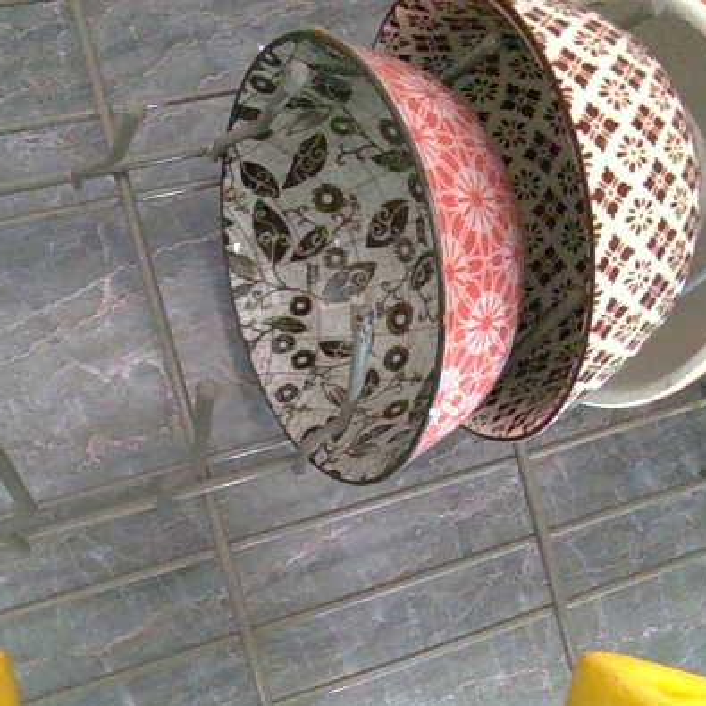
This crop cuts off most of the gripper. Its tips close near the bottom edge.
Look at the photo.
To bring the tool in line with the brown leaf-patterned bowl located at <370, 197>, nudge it right.
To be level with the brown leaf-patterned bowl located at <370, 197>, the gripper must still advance 16.6 cm.
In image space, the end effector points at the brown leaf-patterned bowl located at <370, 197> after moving up.
